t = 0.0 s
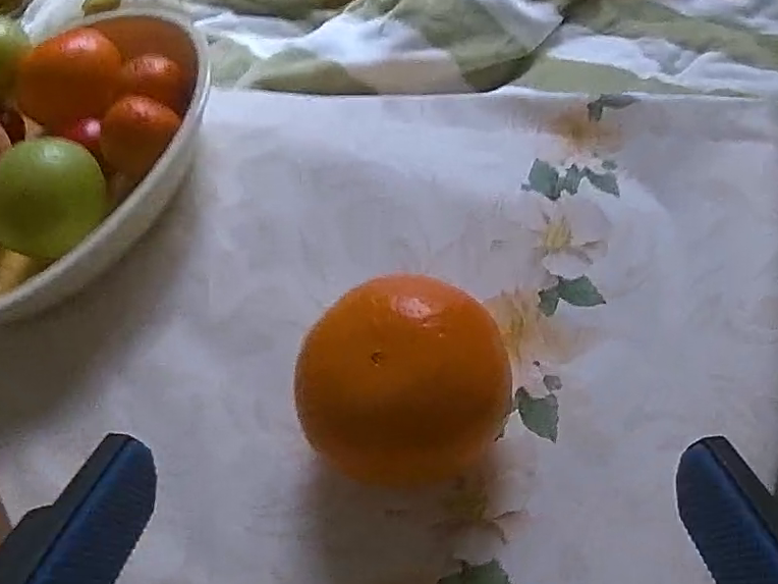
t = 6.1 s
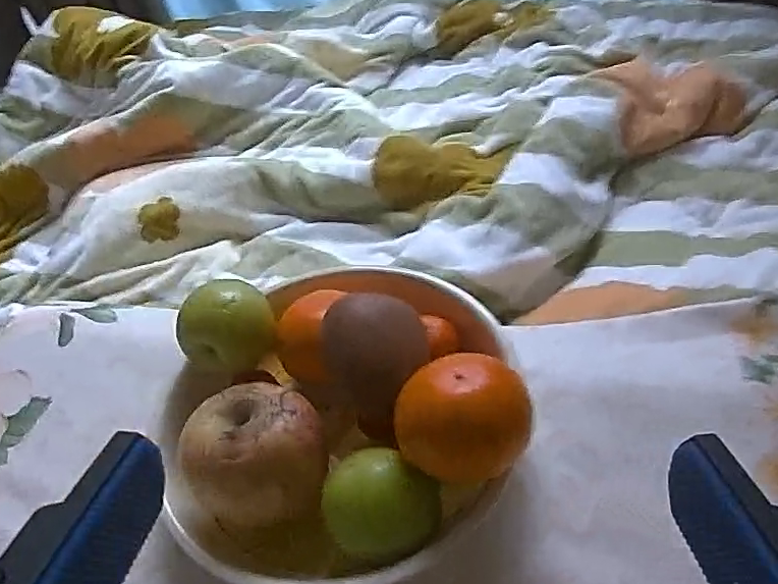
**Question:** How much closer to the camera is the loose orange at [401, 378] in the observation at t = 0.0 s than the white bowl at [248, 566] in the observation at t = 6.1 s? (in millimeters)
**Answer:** 118 millimeters

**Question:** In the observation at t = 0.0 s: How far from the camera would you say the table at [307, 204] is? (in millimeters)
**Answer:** 246 millimeters

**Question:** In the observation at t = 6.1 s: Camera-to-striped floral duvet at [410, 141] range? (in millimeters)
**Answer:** 770 millimeters

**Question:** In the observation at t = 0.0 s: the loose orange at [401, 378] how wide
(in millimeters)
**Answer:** 57 millimeters

